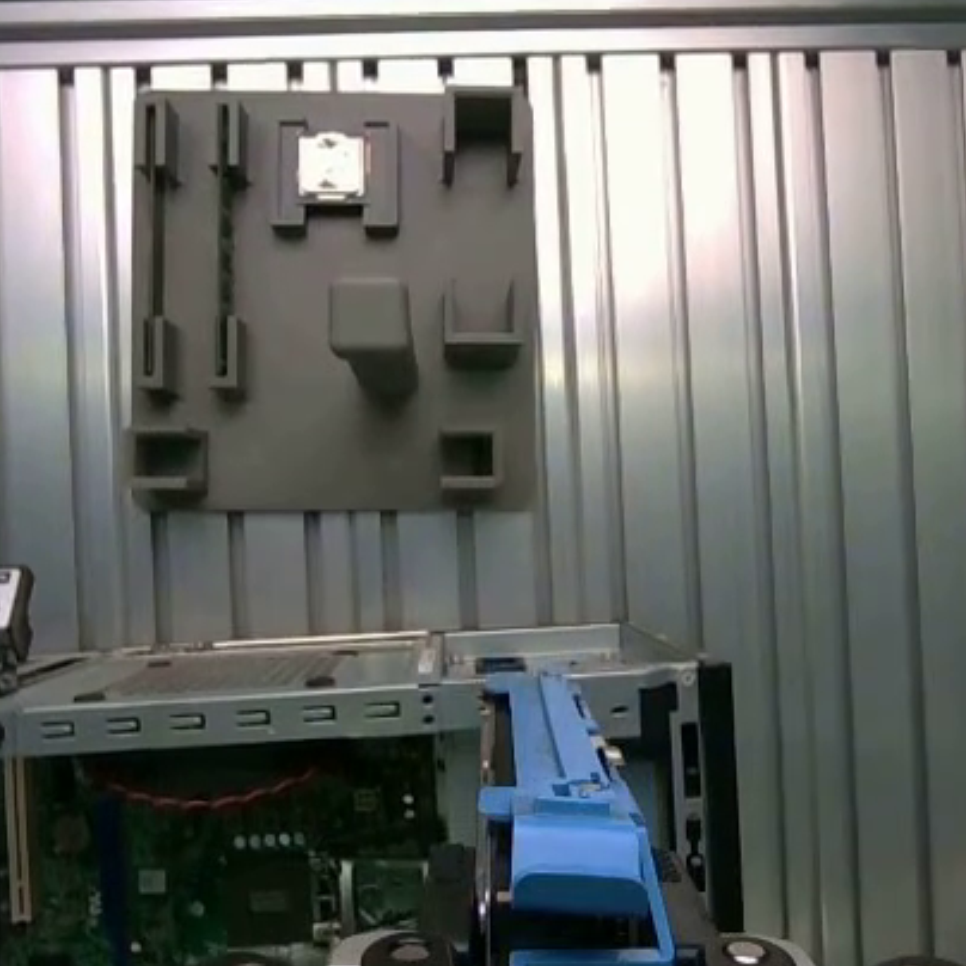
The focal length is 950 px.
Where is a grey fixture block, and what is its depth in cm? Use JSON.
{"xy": [338, 295], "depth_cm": 35.1}
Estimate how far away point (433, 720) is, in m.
0.322
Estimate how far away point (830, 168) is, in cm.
51.0
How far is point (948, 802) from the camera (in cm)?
50.8
